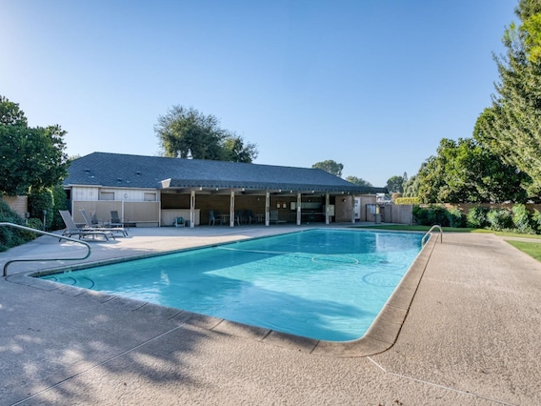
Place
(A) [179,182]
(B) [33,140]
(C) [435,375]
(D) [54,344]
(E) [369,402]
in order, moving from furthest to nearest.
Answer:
(A) [179,182], (B) [33,140], (D) [54,344], (C) [435,375], (E) [369,402]

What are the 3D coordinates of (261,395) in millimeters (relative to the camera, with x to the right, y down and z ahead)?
(-63, 1310, 2190)

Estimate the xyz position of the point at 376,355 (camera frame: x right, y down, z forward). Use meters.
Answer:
(0.92, 1.33, 2.80)

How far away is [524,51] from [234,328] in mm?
22516

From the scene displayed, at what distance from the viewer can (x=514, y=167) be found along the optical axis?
763 inches

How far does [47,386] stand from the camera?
7.48 feet

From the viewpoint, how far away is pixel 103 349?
113 inches

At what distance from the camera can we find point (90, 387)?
7.44ft

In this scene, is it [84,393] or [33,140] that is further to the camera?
[33,140]

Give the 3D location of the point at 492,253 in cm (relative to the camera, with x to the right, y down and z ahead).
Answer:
(650, 149, 951)

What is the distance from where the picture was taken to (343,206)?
2479cm

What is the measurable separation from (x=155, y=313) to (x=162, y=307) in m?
0.18

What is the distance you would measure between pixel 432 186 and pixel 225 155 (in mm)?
23024

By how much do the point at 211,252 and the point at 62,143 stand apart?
807 centimetres

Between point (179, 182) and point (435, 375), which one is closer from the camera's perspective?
point (435, 375)

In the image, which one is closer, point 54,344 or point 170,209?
point 54,344

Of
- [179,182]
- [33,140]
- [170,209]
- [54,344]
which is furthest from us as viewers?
[170,209]

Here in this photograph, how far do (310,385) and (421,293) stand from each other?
134 inches

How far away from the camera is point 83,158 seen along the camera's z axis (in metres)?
20.0

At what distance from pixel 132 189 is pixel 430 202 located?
66.6ft

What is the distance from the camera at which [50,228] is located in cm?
1454

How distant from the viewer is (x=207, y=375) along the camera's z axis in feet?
8.00

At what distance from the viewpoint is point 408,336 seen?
10.7ft
